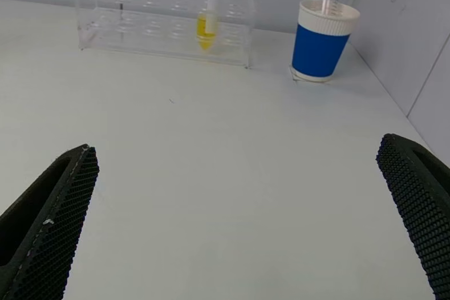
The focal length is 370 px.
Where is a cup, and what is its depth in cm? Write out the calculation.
Pixel: (323, 28)
Endpoints: (318, 81), (329, 13)
Apparent size = sqrt((329 - 318)^2 + (81 - 13)^2) = 69 px
Real size: about 9.1 cm
Distance from the camera = focal length * real size / apparent size = 370 * 9.1 / 69 = 48.8 cm
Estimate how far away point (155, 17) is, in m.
0.629
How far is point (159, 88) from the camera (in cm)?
44.7
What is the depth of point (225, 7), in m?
0.628
